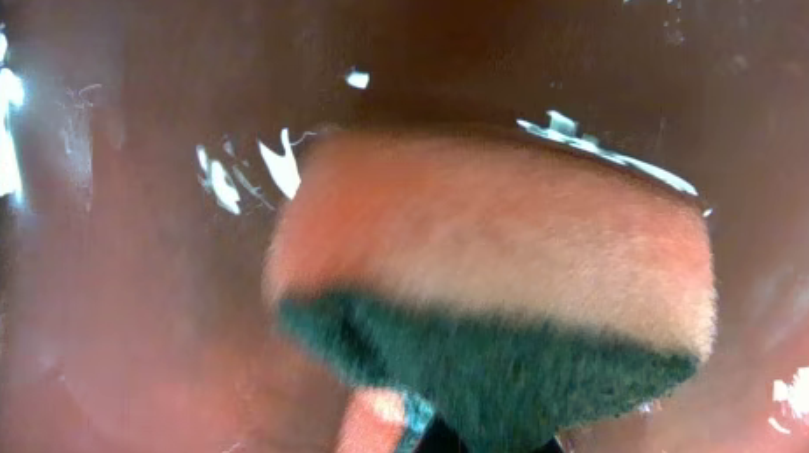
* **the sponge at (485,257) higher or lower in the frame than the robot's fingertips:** higher
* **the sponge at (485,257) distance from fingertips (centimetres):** 3.1
